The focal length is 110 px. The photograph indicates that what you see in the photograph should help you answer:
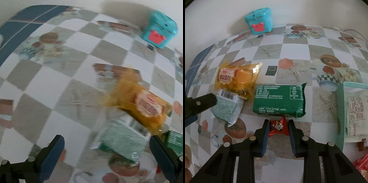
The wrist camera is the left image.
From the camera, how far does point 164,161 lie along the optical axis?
0.06 meters

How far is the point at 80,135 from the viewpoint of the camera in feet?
0.47

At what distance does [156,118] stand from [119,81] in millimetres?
74

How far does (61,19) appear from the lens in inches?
10.45

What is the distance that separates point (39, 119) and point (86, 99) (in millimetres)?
80

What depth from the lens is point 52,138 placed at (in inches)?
5.45

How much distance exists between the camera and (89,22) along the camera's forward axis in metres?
0.27

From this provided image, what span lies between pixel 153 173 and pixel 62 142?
0.511ft

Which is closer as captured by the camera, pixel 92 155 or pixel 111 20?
pixel 92 155

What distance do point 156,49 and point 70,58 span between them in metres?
0.23

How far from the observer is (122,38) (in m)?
0.24

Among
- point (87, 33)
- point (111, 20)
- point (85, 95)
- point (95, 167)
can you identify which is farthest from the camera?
point (111, 20)

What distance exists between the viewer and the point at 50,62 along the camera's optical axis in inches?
7.60

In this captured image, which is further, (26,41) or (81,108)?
(26,41)

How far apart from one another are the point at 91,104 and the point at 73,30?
19.3 centimetres

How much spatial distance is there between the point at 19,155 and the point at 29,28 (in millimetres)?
318

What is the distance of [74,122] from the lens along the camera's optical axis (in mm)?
151

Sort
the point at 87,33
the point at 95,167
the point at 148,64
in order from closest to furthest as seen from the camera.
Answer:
the point at 95,167, the point at 148,64, the point at 87,33

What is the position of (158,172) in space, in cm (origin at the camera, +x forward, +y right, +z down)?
(12.0, 11.1, 13.6)

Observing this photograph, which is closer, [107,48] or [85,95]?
[85,95]

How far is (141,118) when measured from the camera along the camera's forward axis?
0.425ft

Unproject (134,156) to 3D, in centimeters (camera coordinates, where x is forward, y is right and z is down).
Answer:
(11.0, 5.2, 8.0)

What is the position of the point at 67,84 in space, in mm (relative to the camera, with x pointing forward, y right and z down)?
(176, -39, -12)
